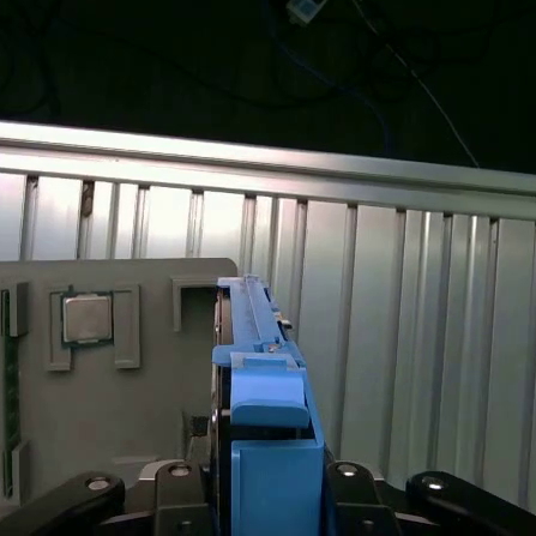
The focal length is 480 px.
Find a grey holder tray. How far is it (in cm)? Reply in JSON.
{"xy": [85, 441], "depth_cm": 33.4}
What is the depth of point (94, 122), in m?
1.161
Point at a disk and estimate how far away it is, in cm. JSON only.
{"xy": [260, 429], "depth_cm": 10.9}
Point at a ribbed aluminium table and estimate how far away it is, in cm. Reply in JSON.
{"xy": [422, 355], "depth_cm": 37.1}
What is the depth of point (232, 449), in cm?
10.6
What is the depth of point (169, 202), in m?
0.353
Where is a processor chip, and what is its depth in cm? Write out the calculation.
Position in the image: (88, 317)
Edge pixels: (87, 294), (87, 343)
Span in pixels = 343 - 294 = 49 px
Actual span ~ 3.4 cm
Distance from the camera = focal length * actual span / span in pixels = 480 * 3.4 / 49 = 33.3 cm
